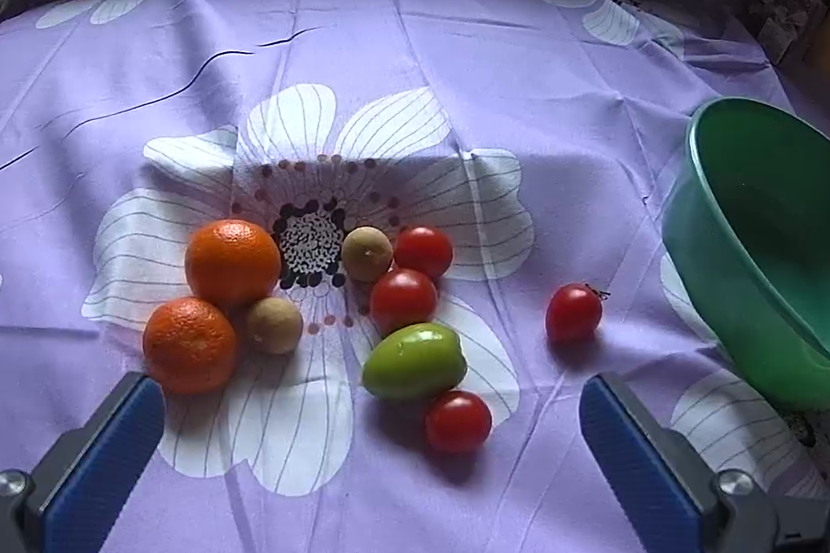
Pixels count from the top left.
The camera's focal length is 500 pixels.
Viewed from the camera, which direction does the yellow-green round fruit at x=274, y=326 move if it trades places with the green fruit at x=415, y=362: left or right?
[1] left [2] right
2
In the camera view, does sliding the green fruit at x=415, y=362 toward the yellow-green round fruit at x=274, y=326 mean moving it right or left?
[1] left [2] right
1
Suppose a fan blew on the green bowl at x=785, y=244 from the side that faces away from the centre of the picture. Which way would it get pushed, left or right?
[1] left [2] right
1
